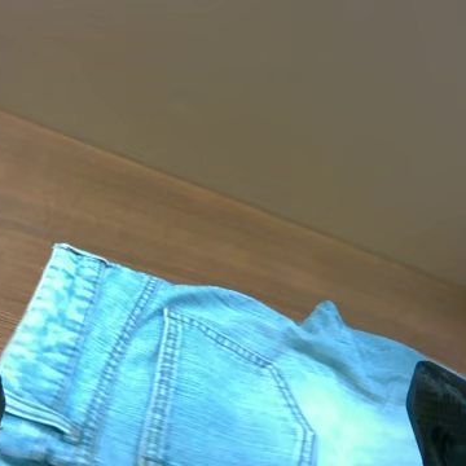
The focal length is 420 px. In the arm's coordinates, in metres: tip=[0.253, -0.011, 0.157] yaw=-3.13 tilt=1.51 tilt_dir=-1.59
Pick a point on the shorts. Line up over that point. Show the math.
Shorts: at (221, 376)
Going straight down, the gripper lands: below the image
Gap right in the image ≈ 0.088 m
Gap up in the image ≈ 0.169 m
Image right, in the arm's axes = (cos(yaw), sin(yaw)) = (cos(-3.13), sin(-3.13)) = (-1.000, -0.012)
Image up, in the arm's axes = (-sin(yaw), cos(yaw)) = (0.012, -1.000)
Move = gap right · image right + gap up · image up = 0.088 · (-1.000, -0.012) + 0.169 · (0.012, -1.000) = (-0.086, -0.170) m
Target = tip + move = (0.253, -0.011) + (-0.086, -0.170) = (0.167, -0.181) m
Length of the move = √((-0.086)² + (-0.170)²) = 0.191 m
Lined up already (within 0.02 m)? 0.191 ≥ 0.02, so no
